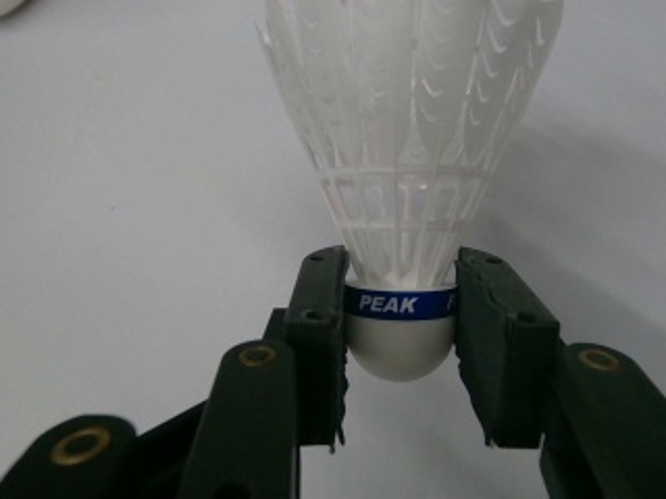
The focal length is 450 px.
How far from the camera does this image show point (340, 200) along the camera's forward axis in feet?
0.246

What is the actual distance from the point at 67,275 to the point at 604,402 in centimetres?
20.5

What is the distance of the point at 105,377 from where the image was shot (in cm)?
17.9

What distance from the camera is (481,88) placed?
0.064m

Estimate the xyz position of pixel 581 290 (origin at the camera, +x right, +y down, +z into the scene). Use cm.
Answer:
(7.5, 1.2, 13.2)

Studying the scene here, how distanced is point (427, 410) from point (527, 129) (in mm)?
98

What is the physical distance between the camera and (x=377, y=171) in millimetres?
70

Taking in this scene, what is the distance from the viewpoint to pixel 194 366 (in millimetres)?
168

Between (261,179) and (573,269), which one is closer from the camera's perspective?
(573,269)

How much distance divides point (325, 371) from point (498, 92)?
48 millimetres

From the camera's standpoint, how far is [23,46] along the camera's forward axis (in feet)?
0.814

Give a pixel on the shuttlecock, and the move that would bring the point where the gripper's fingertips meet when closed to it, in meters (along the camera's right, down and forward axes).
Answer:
(404, 156), offset (-0.004, -0.020, -0.044)

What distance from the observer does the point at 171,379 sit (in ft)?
0.556

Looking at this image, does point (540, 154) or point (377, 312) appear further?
point (540, 154)

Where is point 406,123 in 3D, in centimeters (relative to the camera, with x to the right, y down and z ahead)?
(1.1, -1.8, 6.6)

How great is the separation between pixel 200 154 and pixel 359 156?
137 millimetres

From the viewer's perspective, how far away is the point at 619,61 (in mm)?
145

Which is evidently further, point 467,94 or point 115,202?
point 115,202
